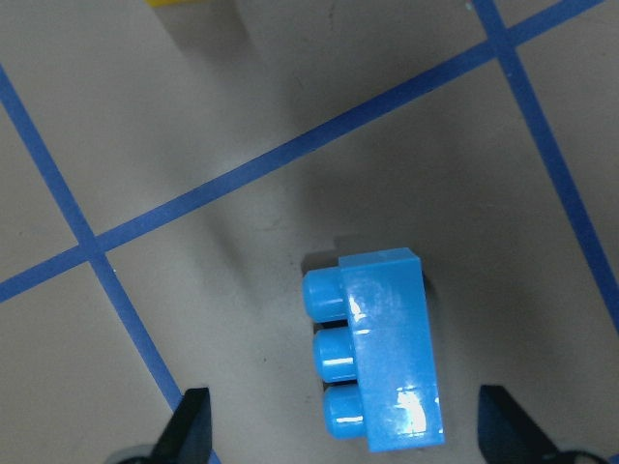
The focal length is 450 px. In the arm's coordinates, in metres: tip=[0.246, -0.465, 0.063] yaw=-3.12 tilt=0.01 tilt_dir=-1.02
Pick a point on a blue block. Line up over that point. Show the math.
Blue block: at (374, 292)
Spot straight below the gripper: (340, 347)
Gap right in the image ≈ 0.015 m
Gap up in the image ≈ 0.028 m
Image right, in the arm's axes = (cos(yaw), sin(yaw)) = (cos(-3.12), sin(-3.12)) = (-1.000, -0.022)
Image up, in the arm's axes = (-sin(yaw), cos(yaw)) = (0.022, -1.000)
Move = gap right * image right + gap up * image up = 0.015 * (-1.000, -0.022) + 0.028 * (0.022, -1.000) = (-0.014, -0.028) m
Goal = tip + move = (0.246, -0.465) + (-0.014, -0.028) = (0.232, -0.493) m
Distance to move = sqrt((-0.014)^2 + (-0.028)^2) = 0.031 m
Already lined up (within 0.02 m)? 0.031 >= 0.02, so no
